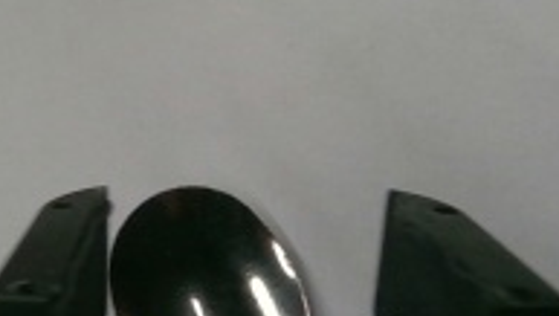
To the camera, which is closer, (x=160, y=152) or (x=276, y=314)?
(x=276, y=314)

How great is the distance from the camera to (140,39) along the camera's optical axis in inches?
6.76

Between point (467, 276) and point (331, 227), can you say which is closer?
point (467, 276)

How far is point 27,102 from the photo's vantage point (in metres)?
0.164

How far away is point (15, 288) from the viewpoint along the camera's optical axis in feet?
0.221

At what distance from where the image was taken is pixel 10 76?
0.554 feet

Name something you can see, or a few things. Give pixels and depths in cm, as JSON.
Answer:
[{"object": "shiny steel spoon", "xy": [215, 305], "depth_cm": 10.6}]

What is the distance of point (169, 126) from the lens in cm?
15.6

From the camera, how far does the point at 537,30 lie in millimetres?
162

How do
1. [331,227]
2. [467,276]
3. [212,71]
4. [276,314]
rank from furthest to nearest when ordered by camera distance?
1. [212,71]
2. [331,227]
3. [276,314]
4. [467,276]

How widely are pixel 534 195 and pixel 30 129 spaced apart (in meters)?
0.120

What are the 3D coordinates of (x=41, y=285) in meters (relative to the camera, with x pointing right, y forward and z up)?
(-0.027, 0.068, -0.014)

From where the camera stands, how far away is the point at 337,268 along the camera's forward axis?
0.134 metres

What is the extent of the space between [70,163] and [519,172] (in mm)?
103

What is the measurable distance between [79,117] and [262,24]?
0.054 meters

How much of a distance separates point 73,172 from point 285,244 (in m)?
0.056

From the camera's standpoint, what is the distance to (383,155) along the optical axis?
0.147 metres

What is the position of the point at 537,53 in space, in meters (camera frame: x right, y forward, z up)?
(0.059, 0.159, 0.024)
